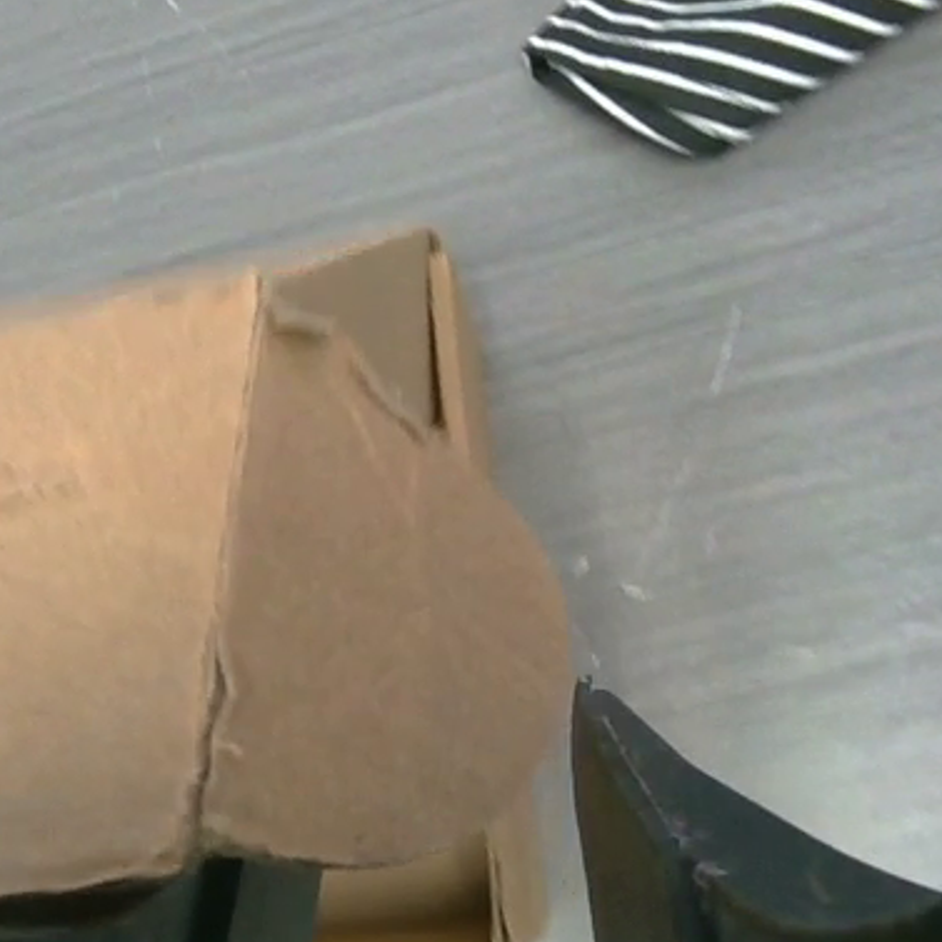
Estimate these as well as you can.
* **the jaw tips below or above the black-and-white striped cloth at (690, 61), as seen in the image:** below
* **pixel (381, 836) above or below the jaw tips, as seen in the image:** below
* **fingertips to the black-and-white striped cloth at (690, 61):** 24.5 cm
